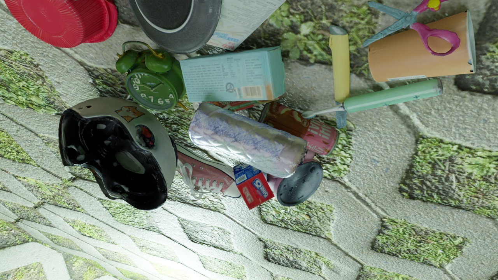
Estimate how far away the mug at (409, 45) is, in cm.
48.1
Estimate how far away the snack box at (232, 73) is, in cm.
58.8
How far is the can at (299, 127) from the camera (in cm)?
67.4
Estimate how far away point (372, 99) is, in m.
0.574
